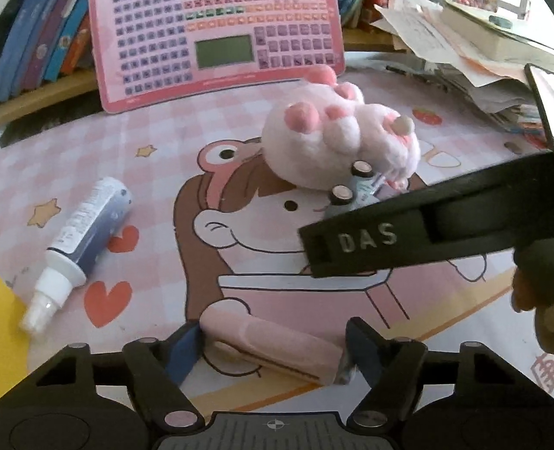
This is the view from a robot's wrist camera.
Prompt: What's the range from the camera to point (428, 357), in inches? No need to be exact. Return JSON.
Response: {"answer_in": 3}

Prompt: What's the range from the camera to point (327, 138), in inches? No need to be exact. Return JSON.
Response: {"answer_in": 7}

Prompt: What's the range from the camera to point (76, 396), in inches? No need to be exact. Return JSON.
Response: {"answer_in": 2}

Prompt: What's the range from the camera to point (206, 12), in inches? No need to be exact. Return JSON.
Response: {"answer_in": 13}

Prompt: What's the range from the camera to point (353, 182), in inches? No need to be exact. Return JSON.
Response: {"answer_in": 7}

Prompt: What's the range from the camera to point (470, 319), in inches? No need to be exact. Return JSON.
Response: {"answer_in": 6}

